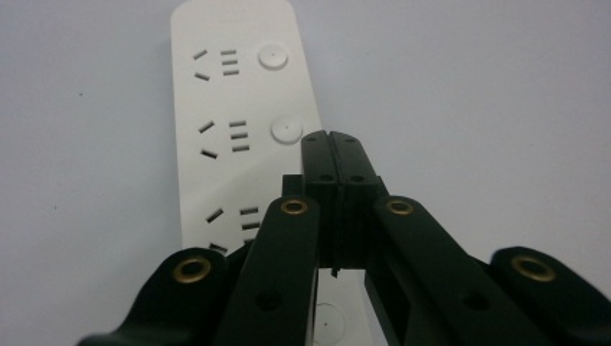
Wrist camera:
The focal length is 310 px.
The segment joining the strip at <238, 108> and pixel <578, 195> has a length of 20cm.
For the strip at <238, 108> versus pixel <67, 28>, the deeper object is pixel <67, 28>.
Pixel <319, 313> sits 12cm from the camera.
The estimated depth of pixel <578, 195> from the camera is 18cm.
